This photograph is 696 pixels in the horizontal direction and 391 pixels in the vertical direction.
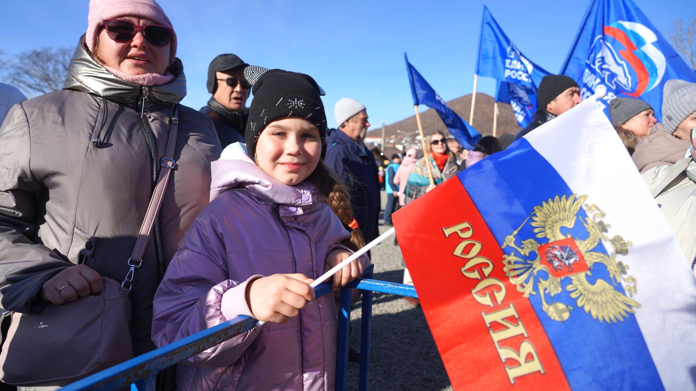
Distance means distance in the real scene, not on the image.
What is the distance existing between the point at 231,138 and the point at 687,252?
10.4 feet

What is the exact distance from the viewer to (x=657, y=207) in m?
1.10

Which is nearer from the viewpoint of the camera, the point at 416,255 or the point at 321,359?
the point at 416,255

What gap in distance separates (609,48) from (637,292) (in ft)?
19.2

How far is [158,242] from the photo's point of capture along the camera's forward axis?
1511 millimetres

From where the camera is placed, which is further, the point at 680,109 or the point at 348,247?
the point at 680,109

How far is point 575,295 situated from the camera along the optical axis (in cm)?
106

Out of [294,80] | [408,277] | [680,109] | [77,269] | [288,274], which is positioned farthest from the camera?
[408,277]

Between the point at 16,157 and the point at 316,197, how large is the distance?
3.61 feet

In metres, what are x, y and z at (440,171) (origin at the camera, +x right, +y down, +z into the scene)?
(1.52, -0.39, 6.23)

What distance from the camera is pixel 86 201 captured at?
140 centimetres

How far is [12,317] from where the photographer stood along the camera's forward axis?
4.30ft

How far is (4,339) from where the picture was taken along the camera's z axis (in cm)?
132

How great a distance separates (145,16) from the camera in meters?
1.63

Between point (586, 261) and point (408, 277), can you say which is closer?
point (586, 261)

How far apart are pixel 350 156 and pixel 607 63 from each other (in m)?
4.25

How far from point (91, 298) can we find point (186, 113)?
0.91m

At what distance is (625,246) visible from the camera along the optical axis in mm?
1098

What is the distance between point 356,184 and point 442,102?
265cm

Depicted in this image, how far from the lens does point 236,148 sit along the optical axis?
5.22 ft

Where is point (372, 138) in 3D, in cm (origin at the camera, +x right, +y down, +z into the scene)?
(496, -1134, 7562)

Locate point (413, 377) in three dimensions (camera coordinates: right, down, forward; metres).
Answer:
(0.61, 1.69, 3.52)

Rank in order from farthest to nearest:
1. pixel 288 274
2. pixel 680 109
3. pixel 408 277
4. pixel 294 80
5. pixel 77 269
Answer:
pixel 408 277, pixel 680 109, pixel 294 80, pixel 77 269, pixel 288 274
